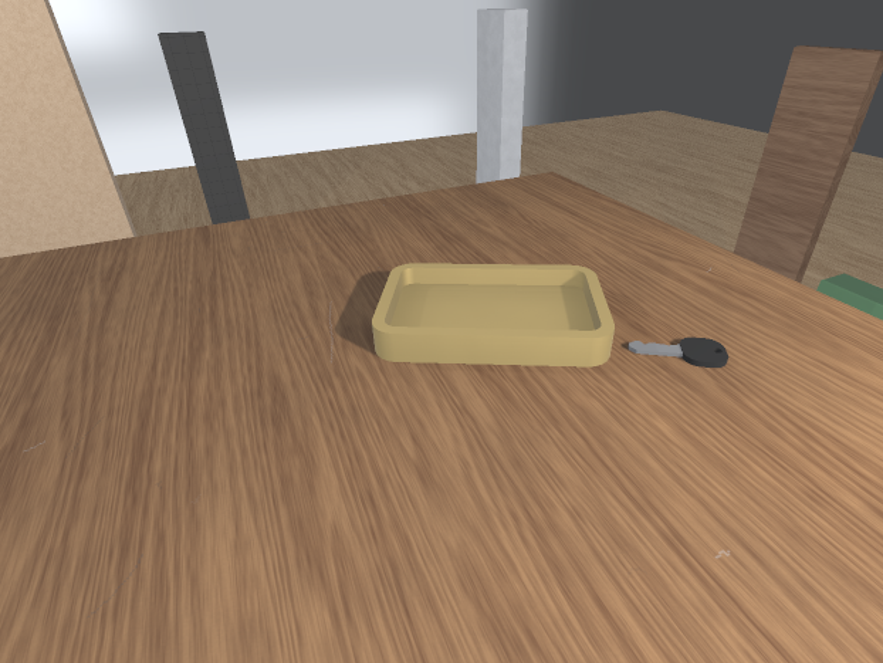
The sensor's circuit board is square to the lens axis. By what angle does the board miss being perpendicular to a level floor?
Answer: ~33°
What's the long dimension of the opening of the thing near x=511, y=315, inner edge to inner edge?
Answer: ~98 millimeters
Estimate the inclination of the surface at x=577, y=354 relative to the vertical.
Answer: ~0°
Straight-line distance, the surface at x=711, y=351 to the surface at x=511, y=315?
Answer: ~92 millimeters
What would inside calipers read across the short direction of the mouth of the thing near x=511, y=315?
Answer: ~60 millimeters
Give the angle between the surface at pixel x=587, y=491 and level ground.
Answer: ~0°
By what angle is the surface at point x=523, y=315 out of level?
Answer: ~0°
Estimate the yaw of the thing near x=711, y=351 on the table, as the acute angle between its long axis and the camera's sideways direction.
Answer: ~11°
